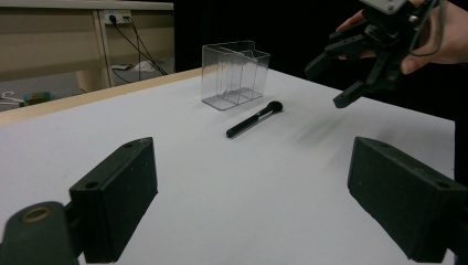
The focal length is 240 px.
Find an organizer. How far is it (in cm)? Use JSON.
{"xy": [234, 64], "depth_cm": 40.9}
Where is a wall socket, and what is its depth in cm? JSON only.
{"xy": [120, 13], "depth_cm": 152.2}
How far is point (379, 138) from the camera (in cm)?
40.7
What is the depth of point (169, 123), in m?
0.381
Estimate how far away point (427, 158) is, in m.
0.366
